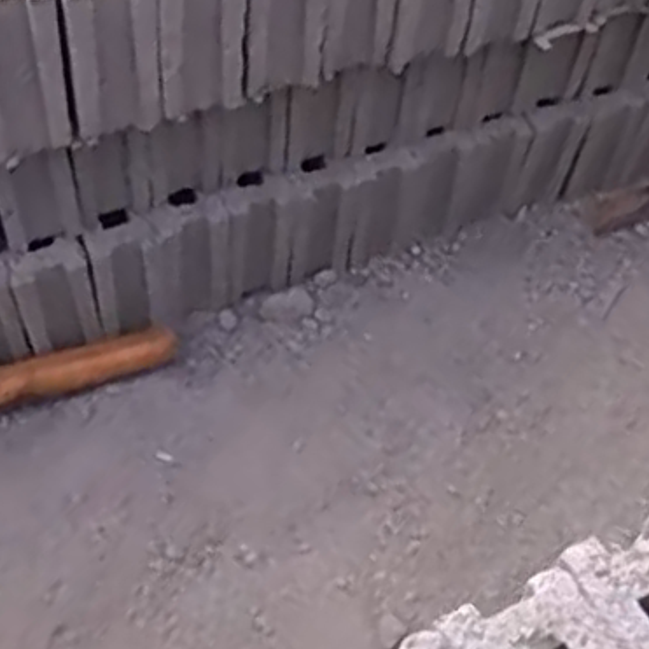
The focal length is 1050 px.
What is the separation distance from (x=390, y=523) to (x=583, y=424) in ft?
1.046

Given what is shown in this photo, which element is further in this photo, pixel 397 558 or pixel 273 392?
pixel 273 392

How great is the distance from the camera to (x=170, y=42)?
1.112 metres

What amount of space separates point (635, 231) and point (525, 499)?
54.2 centimetres

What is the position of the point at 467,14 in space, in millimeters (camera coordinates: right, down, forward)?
(178, -384, 1286)

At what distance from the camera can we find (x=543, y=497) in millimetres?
1423

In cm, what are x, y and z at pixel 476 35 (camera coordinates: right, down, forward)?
(19.5, -36.9, 132.6)

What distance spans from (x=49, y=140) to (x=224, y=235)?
337mm

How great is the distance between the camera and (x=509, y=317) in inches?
62.78

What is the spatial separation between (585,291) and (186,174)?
654 millimetres

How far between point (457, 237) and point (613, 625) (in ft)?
3.424

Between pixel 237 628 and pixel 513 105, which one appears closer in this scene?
pixel 237 628

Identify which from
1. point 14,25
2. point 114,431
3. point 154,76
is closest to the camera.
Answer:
point 14,25

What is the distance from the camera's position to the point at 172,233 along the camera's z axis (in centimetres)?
139.3

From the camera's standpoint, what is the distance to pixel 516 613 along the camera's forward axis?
67.5 cm

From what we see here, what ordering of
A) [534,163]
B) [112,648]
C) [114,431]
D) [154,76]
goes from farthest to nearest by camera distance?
1. [534,163]
2. [114,431]
3. [112,648]
4. [154,76]

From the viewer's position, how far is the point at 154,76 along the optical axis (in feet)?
3.722

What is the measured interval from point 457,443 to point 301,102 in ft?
1.688

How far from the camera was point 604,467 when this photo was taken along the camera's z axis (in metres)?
1.456

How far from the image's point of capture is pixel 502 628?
669 mm

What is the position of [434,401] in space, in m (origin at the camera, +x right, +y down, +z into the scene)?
(0.158, 0.110, 1.523)

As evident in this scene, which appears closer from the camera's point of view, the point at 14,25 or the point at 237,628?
the point at 14,25

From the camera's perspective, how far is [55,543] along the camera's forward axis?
1.352 metres
